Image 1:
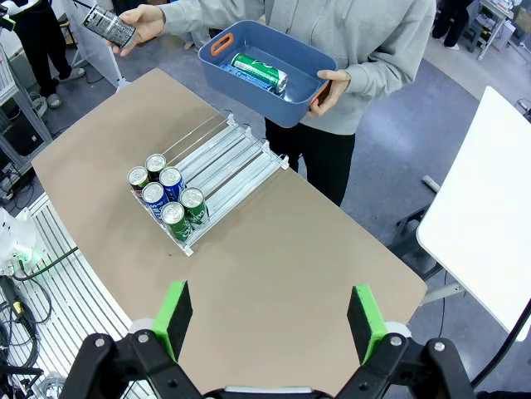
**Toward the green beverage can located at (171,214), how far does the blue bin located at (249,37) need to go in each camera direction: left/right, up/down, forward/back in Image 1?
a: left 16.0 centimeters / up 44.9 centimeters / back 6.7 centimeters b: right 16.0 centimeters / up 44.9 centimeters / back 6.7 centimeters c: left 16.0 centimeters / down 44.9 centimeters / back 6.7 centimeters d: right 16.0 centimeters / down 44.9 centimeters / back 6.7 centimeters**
c

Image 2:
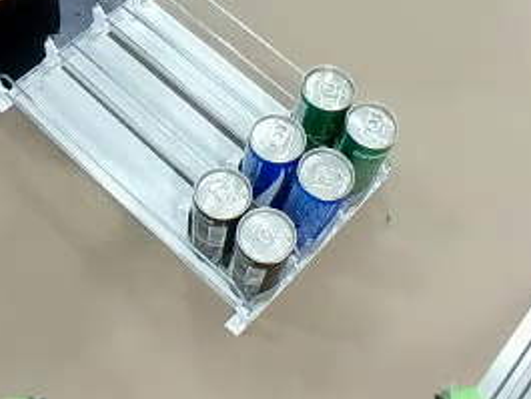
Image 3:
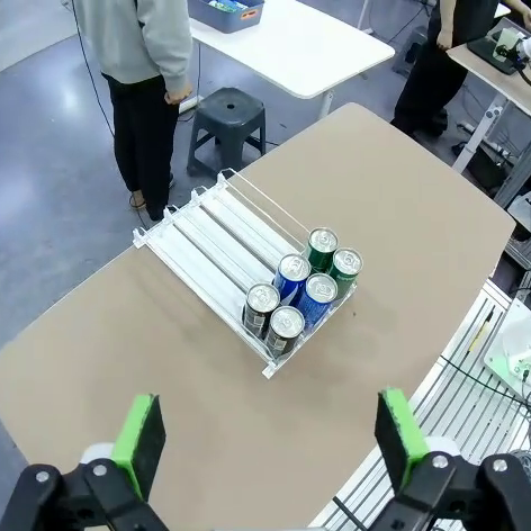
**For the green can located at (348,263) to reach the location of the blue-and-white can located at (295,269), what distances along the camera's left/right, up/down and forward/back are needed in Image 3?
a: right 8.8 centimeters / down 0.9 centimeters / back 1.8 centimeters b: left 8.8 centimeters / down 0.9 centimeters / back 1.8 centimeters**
b

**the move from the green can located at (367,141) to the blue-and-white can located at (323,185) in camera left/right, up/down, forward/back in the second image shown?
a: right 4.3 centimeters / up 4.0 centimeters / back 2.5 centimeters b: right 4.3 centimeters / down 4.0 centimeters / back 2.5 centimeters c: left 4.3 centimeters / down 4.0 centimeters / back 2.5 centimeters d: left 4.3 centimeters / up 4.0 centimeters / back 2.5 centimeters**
c

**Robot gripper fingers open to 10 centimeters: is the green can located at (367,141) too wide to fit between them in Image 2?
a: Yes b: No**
b

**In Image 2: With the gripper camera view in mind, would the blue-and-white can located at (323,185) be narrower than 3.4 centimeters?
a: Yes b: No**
b

